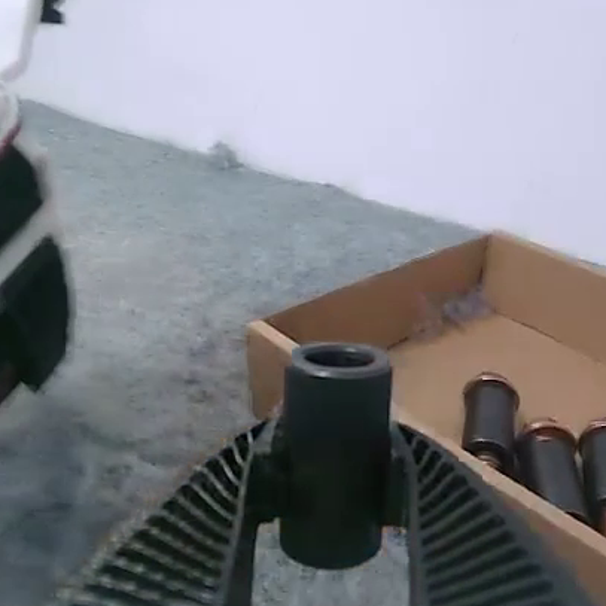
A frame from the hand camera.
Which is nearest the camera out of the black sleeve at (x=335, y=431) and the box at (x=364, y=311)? the black sleeve
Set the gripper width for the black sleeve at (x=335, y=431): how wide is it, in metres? 0.021 metres
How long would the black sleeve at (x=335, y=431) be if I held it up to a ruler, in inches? 1.6 inches
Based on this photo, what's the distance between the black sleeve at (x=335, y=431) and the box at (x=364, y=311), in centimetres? 19.9 centimetres
